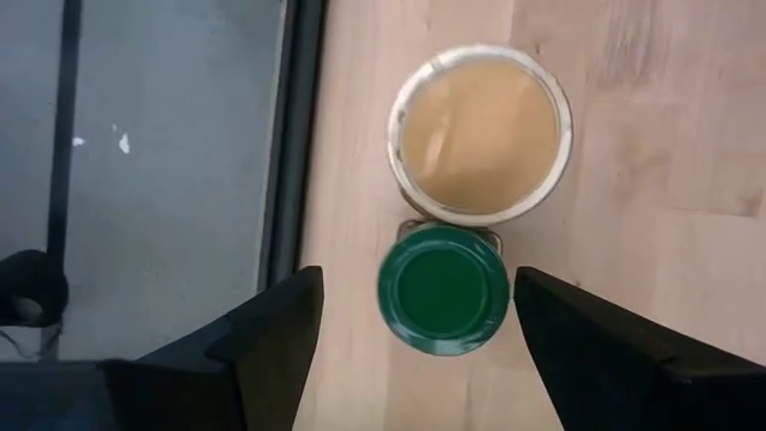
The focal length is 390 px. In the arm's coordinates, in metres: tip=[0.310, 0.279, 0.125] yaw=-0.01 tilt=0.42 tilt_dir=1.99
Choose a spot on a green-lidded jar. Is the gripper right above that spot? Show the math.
Green-lidded jar: pixel (445, 291)
Spot straight below the gripper: (427, 279)
Gap right in the picture: about 0.006 m
Gap up in the picture: about -0.004 m
Picture right, in the arm's axes = (cos(yaw), sin(yaw)) = (cos(-0.01), sin(-0.01)) = (1.000, -0.010)
Picture up, in the arm's axes = (-sin(yaw), cos(yaw)) = (0.010, 1.000)
Move = gap right * picture right + gap up * picture up = 0.006 * (1.000, -0.010) + (-0.004) * (0.010, 1.000) = (0.006, -0.004) m
Target = tip + move = (0.310, 0.279) + (0.006, -0.004) = (0.316, 0.275) m
Distance to move = sqrt(0.006^2 + (-0.004)^2) = 0.007 m
Lined up (within 0.02 m)? 0.007 < 0.02, so yes
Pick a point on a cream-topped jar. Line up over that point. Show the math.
Cream-topped jar: pixel (481, 135)
Spot straight below the gripper: (427, 279)
Gap right in the picture: about 0.019 m
Gap up in the picture: about 0.046 m
Picture right, in the arm's axes = (cos(yaw), sin(yaw)) = (cos(-0.01), sin(-0.01)) = (1.000, -0.010)
Picture up, in the arm's axes = (-sin(yaw), cos(yaw)) = (0.010, 1.000)
Move = gap right * picture right + gap up * picture up = 0.019 * (1.000, -0.010) + 0.046 * (0.010, 1.000) = (0.019, 0.046) m
Target = tip + move = (0.310, 0.279) + (0.019, 0.046) = (0.329, 0.325) m
Distance to move = sqrt(0.019^2 + 0.046^2) = 0.050 m
Lined up to begin with (within 0.02 m)? 0.050 >= 0.02, so no
